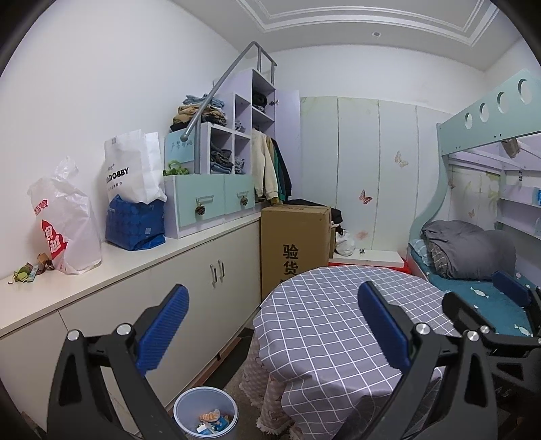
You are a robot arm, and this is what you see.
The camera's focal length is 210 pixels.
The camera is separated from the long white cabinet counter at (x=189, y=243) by 33.1 inches.
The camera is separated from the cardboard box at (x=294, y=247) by 54.0 inches.
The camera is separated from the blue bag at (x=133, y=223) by 27.9 inches.
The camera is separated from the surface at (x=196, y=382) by 32.9 inches.
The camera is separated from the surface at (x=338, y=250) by 69.0 inches.
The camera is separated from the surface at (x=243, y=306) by 52.1 inches.
